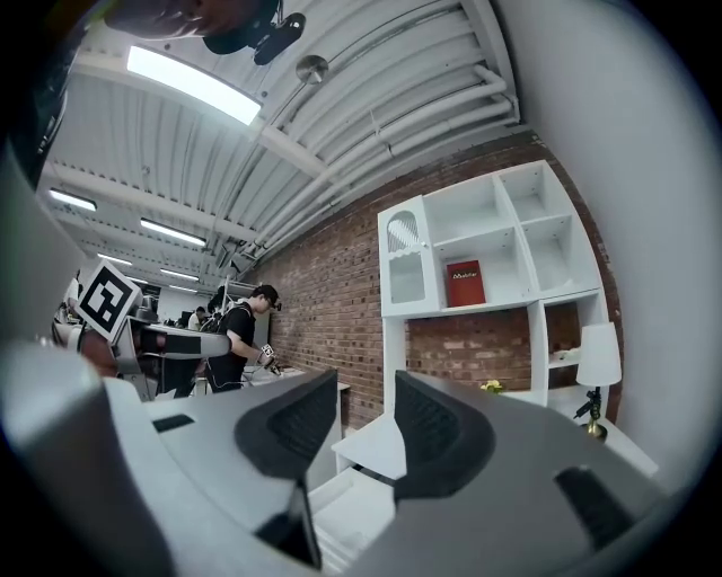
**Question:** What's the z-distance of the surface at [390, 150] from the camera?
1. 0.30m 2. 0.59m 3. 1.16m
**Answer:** 3

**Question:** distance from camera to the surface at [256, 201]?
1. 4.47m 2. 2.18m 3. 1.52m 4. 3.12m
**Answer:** 2

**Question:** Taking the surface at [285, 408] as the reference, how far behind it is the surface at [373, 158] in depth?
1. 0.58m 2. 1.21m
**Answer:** 2

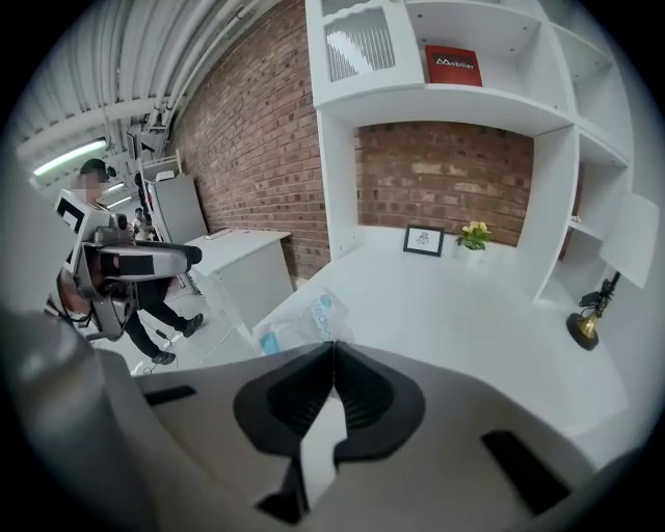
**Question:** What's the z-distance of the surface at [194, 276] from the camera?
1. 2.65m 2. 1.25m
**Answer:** 2

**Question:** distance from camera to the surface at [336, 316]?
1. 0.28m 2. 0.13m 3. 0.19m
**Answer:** 2

